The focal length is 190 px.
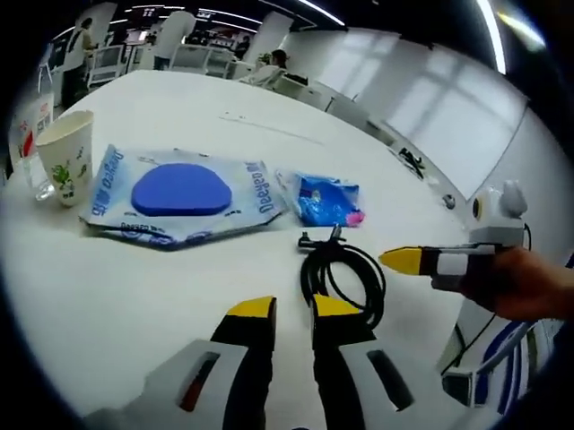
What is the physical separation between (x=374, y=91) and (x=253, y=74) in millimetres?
1992

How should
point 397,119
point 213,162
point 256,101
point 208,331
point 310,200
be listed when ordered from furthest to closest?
point 397,119, point 256,101, point 310,200, point 213,162, point 208,331

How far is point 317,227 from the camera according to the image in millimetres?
245

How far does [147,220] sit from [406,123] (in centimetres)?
296.1

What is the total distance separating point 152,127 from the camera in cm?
23.2

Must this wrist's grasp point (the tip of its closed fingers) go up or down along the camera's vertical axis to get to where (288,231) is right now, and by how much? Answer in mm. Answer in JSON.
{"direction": "up", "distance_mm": 32}

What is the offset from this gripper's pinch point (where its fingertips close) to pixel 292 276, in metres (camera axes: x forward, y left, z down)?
(0.053, -0.002, 0.009)

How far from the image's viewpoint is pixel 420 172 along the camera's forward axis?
1.312 m

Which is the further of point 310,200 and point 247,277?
point 310,200

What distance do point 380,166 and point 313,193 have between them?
1.828ft

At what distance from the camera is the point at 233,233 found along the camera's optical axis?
17.9 cm

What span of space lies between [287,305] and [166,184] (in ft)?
0.551

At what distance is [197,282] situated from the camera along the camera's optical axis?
0.430ft

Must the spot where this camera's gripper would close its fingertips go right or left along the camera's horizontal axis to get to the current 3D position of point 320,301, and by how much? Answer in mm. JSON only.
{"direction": "right", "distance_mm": 19}

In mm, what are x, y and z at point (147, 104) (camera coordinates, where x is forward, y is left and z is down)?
(279, 331, -251)

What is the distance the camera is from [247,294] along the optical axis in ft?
0.476

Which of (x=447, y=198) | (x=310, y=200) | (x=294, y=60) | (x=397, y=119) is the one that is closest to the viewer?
(x=310, y=200)

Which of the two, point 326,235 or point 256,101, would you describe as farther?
point 256,101

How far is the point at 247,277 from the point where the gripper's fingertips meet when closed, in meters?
0.049

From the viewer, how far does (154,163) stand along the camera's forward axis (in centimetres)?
17.2

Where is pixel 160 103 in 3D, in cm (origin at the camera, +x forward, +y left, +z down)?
(30.3, 31.0, -25.9)

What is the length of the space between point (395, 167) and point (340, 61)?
12.172 feet

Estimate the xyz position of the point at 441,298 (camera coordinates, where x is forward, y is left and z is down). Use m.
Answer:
(0.268, -0.299, 0.169)

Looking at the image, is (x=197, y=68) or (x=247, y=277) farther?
(x=197, y=68)

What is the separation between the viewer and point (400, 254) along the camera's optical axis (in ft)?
0.551

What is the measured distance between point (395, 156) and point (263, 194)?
1385 mm

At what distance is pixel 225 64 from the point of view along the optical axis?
6.743ft
